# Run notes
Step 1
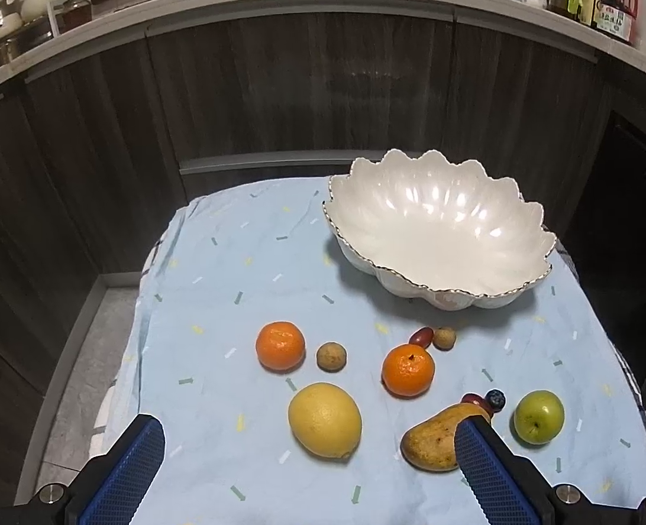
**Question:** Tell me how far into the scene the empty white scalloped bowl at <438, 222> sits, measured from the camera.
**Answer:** 19.4 inches

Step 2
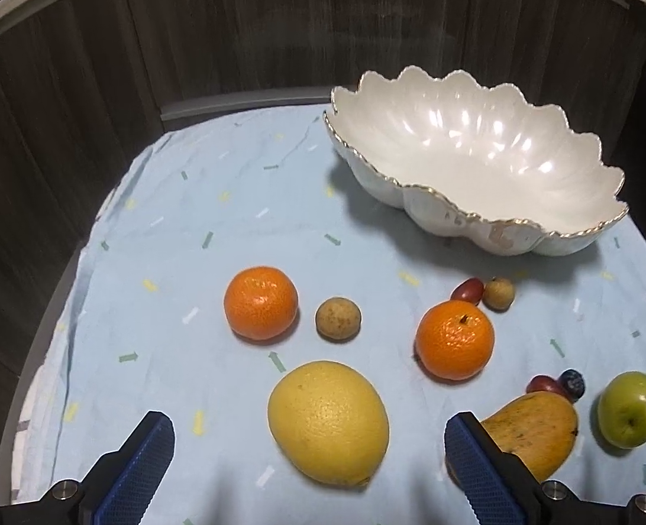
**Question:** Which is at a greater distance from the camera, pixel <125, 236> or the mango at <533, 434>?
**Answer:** pixel <125, 236>

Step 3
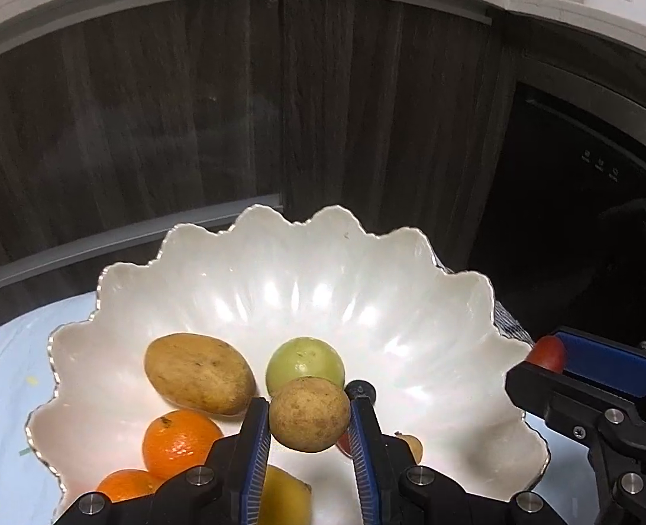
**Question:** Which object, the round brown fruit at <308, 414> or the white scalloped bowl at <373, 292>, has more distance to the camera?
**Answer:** the white scalloped bowl

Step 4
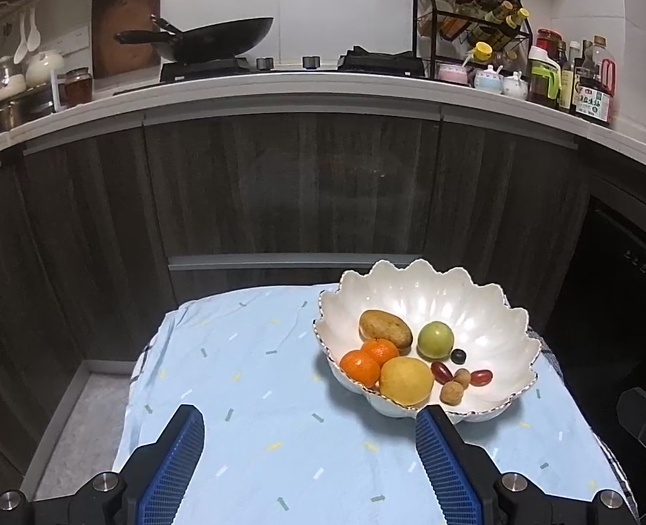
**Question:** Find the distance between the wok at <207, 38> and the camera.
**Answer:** 28.4 inches

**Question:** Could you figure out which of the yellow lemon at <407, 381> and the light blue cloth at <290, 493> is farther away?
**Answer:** the yellow lemon

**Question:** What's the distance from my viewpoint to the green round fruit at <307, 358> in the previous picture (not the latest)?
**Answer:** 7.7 inches

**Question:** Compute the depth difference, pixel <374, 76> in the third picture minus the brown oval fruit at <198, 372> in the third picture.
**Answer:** 11.3 inches

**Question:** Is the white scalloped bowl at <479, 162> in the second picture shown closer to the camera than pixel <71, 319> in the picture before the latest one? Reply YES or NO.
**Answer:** NO

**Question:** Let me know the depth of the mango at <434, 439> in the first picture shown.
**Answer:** 9.7 inches

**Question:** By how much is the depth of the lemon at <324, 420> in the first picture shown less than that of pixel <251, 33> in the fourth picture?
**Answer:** 21.1 inches

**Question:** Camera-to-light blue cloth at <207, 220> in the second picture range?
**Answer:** 11.7 inches

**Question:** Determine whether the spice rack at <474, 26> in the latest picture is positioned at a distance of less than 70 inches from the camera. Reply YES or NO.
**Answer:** YES

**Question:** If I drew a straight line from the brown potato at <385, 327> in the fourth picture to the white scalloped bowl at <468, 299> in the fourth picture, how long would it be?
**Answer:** 5.8 inches

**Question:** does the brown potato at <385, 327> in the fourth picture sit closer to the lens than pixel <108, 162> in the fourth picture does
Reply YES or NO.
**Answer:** YES

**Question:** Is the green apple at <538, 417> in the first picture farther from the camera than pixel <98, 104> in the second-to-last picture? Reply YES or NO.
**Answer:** NO

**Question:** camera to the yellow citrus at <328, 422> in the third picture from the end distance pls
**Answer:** 5.5 inches

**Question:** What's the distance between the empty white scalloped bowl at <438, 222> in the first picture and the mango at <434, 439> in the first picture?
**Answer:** 12.7 inches

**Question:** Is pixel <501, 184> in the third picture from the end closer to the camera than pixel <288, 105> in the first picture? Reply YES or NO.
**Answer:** YES

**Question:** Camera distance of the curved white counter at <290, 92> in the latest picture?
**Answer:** 23.8 inches

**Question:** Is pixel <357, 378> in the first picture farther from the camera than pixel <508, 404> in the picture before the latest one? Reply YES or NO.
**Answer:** YES

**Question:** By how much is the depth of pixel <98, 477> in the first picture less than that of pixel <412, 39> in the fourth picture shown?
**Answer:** 37.7 inches

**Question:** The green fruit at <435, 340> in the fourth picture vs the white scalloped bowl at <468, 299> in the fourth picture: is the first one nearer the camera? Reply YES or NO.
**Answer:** YES

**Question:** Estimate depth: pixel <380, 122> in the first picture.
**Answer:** 28.1 inches

